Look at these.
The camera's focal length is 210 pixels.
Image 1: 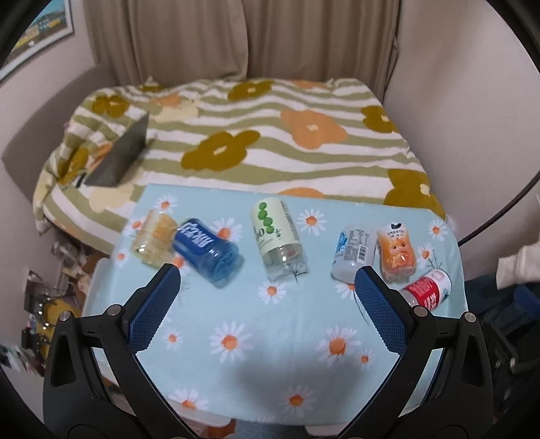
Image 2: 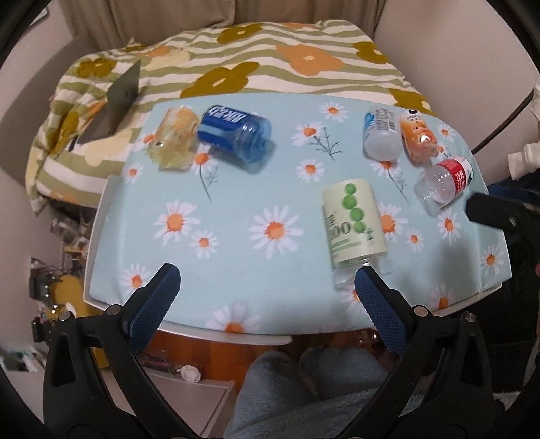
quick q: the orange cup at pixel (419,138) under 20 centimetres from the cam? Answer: no
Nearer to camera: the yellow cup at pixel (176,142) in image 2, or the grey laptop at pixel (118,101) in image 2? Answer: The yellow cup.
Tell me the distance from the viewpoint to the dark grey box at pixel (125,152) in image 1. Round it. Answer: 66 centimetres from the camera.
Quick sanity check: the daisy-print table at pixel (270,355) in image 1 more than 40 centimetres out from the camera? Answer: no
